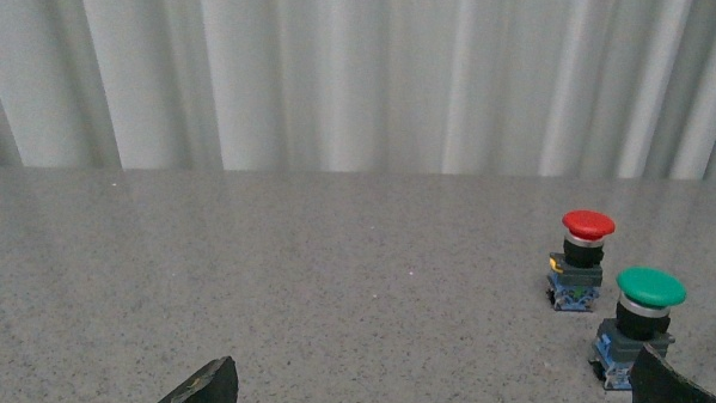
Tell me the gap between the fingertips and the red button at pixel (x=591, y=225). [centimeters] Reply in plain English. Distance from the fingertips to the red button at pixel (x=591, y=225): 29.3 centimetres.
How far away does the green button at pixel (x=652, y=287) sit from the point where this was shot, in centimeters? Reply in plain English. From the viewpoint of this photo, the green button at pixel (x=652, y=287) is 27.7 centimetres away.
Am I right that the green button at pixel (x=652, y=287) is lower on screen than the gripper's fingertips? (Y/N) N.
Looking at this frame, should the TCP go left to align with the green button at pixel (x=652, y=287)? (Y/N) N.
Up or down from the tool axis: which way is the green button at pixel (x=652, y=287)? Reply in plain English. In gripper coordinates, pointing straight at the green button at pixel (x=652, y=287) requires the gripper to move down.
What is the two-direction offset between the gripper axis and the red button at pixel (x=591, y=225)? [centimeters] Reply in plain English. To center the red button at pixel (x=591, y=225) on the tool axis, the gripper moves 14.6 centimetres to the right and 7.9 centimetres down.
